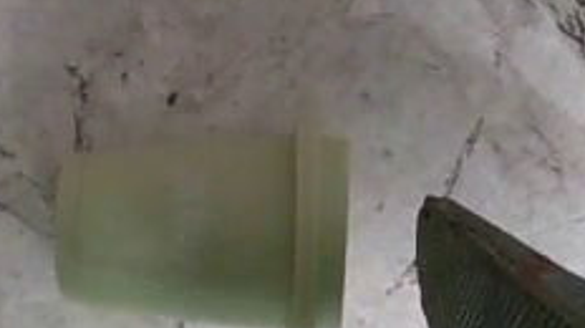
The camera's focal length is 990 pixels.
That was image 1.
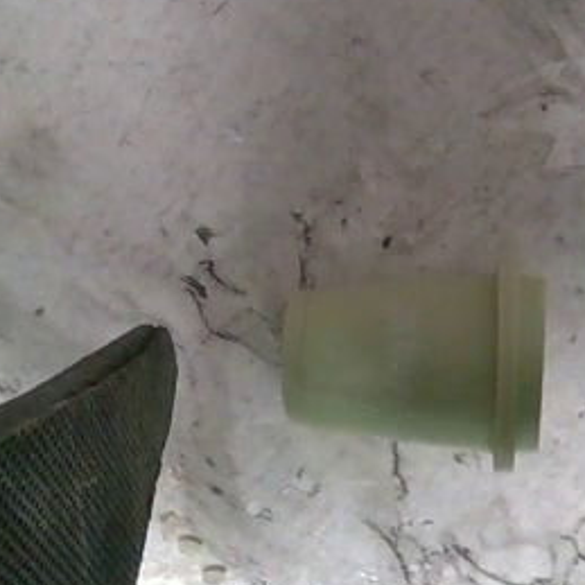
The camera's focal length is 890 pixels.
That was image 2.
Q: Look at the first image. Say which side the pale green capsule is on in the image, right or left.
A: left
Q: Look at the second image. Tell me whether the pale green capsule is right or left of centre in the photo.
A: right
